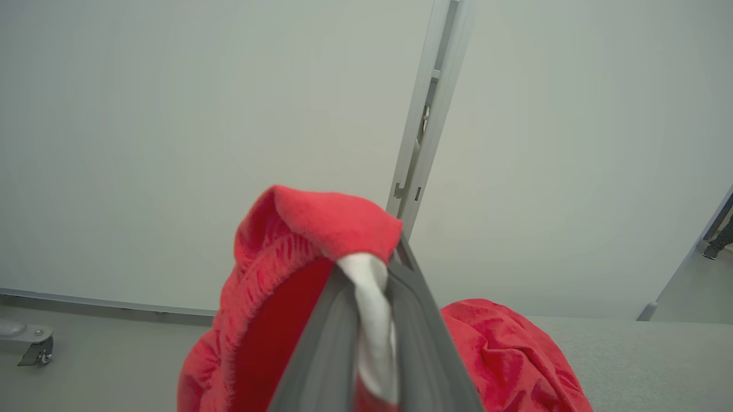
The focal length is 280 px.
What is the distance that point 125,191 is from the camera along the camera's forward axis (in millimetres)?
598

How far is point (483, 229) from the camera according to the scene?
2.446 feet

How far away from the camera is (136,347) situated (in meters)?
0.674

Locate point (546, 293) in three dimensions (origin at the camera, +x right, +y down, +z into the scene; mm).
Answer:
(556, 277, 857)

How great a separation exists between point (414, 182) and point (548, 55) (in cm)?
39.9

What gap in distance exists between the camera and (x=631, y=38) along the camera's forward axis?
60.5cm

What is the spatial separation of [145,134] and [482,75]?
28.37 inches

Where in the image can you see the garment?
(320, 224)

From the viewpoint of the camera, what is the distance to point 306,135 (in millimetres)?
608

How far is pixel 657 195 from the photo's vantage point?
2.541 feet

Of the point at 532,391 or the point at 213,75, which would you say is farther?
the point at 213,75

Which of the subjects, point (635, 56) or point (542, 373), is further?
point (635, 56)

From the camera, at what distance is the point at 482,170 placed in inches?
27.00

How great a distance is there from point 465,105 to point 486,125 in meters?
0.072

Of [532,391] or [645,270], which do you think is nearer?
[532,391]

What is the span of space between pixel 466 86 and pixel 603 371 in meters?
0.567

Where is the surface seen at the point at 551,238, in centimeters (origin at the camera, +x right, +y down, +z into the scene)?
(52.2, 9.6, 78.2)

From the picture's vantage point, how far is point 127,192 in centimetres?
60.0
